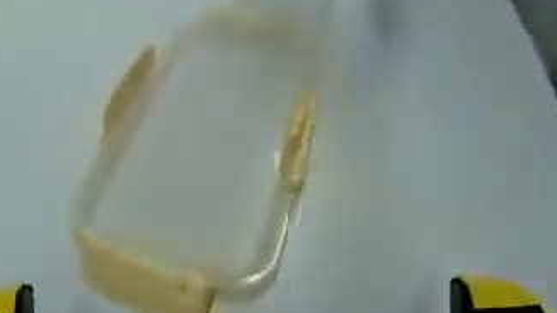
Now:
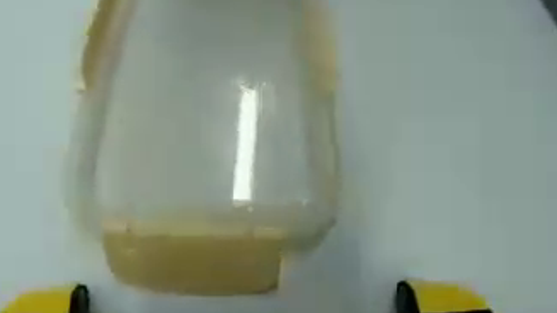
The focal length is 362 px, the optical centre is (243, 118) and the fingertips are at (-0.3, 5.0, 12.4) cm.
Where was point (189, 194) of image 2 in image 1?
[160, 235]
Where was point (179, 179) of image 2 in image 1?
[157, 222]
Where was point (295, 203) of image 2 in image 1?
[233, 260]
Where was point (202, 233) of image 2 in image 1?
[146, 265]
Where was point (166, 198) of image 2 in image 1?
[141, 234]
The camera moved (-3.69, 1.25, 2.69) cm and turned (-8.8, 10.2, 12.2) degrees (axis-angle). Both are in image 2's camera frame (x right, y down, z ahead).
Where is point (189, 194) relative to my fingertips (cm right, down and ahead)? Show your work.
In image 1: (160, 235)
Lens distortion: small
Corrected for the turn = (160, 235) rotated by (8.8, -10.2, -12.2) degrees = (116, 202)
Disparity in x = 116 - 189 = -73 px
Pixels from centre = 116 - 243 = -127 px
Depth = (focal length * move right - pixels from centre * move ahead) / disparity = (362 * (-3.69) - (-127) * 2.69) / (-73) = (-1335.78 - (-341.63)) / (-73) = -994.15 / (-73) = 13.6 cm
Right of the camera = (x - centre x) * depth / focal length = (189 - 243) * 13.6 / 362 = -2.0 cm
Down from the camera = (y - centre y) * depth / focal length = (194 - 118) * 13.6 / 362 = 2.9 cm
From the fingertips = (right, down, depth) - fingertips = (-2.0, 2.9, 13.6) - (-0.3, 5.0, 12.4) = (-1.7, -2.1, 1.2) cm
If I closed now, would that point be between the fingertips? no
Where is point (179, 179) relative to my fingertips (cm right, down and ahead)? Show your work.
In image 1: (157, 222)
Lens distortion: small
Corrected for the turn = (157, 222) rotated by (8.8, -10.2, -12.2) degrees = (109, 191)
Disparity in x = 109 - 179 = -70 px
Pixels from centre = 109 - 243 = -134 px
Depth = (focal length * move right - pixels from centre * move ahead) / disparity = (362 * (-3.69) - (-134) * 2.69) / (-70) = (-1335.78 - (-360.46)) / (-70) = -975.32 / (-70) = 13.9 cm
Right of the camera = (x - centre x) * depth / focal length = (179 - 243) * 13.9 / 362 = -2.5 cm
Down from the camera = (y - centre y) * depth / focal length = (179 - 118) * 13.9 / 362 = 2.3 cm
From the fingertips = (right, down, depth) - fingertips = (-2.5, 2.3, 13.9) - (-0.3, 5.0, 12.4) = (-2.2, -2.7, 1.5) cm
If I closed now, would that point be between the fingertips? no
